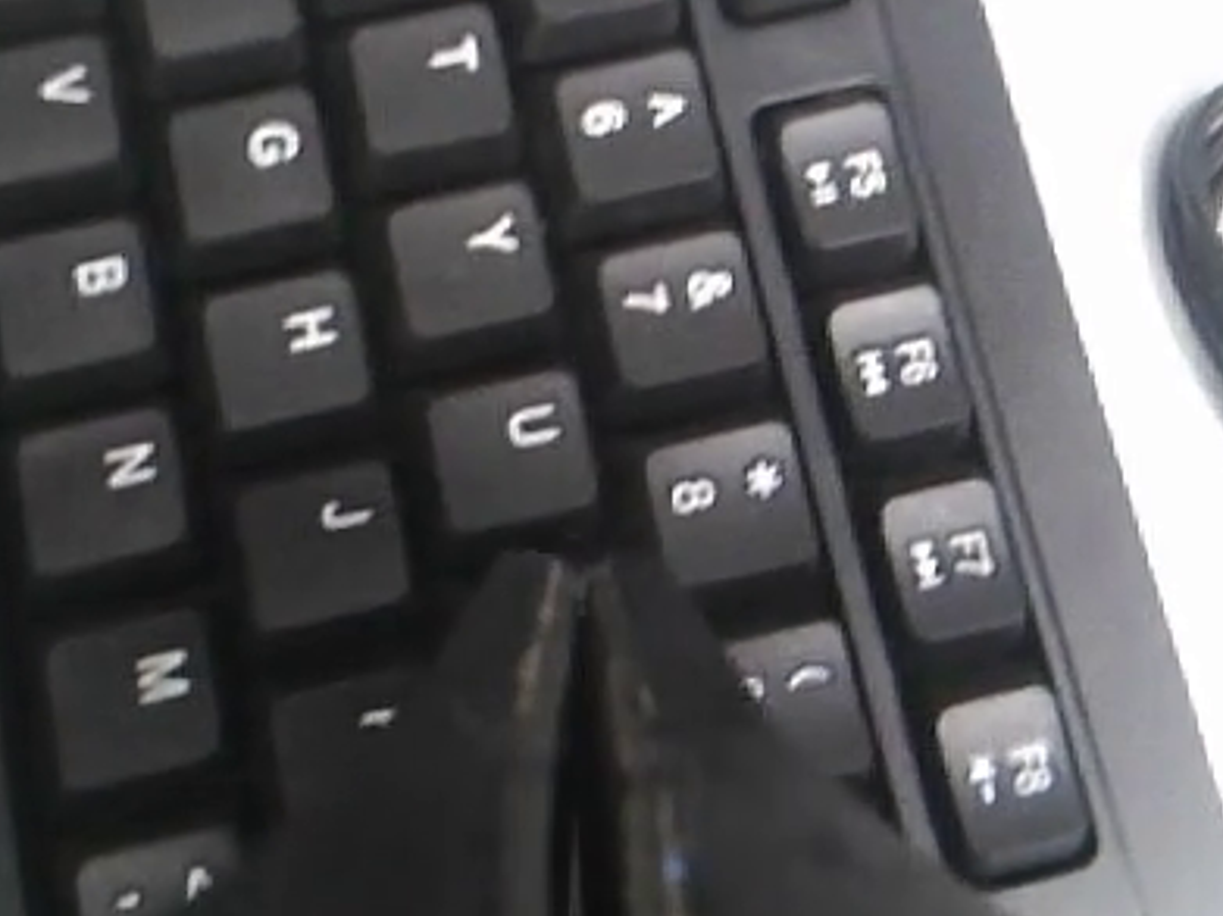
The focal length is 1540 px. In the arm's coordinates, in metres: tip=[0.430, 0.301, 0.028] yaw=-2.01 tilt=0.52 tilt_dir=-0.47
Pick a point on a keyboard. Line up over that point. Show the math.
Keyboard: pixel (239, 148)
Where the gripper would land: (568, 719)
Offset right in the picture ≈ -0.033 m
Offset up in the picture ≈ 0.054 m
Picture right, in the arm's axes = (cos(yaw), sin(yaw)) = (cos(-2.01), sin(-2.01)) = (-0.425, -0.905)
Picture up, in the arm's axes = (-sin(yaw), cos(yaw)) = (0.905, -0.425)
Move = offset right × picture right + offset up × picture up = -0.033 × (-0.425, -0.905) + 0.054 × (0.905, -0.425) = (0.063, 0.007) m
New position = tip + move = (0.430, 0.301) + (0.063, 0.007) = (0.493, 0.308) m
Length of the move = √(0.063² + 0.007²) = 0.063 m
Lined up to begin with (within 0.02 m)? 0.063 ≥ 0.02, so no
